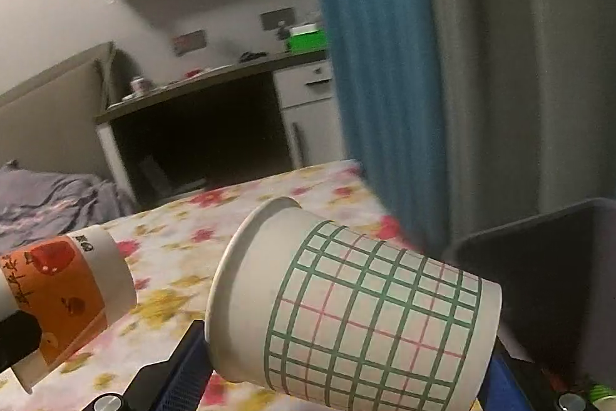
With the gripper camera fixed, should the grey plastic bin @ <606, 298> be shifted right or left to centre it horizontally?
Left
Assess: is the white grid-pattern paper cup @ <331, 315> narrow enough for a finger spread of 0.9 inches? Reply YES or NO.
NO
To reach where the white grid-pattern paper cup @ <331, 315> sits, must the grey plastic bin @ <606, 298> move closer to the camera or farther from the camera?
Closer
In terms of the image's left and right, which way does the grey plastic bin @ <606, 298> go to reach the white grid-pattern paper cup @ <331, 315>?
Left
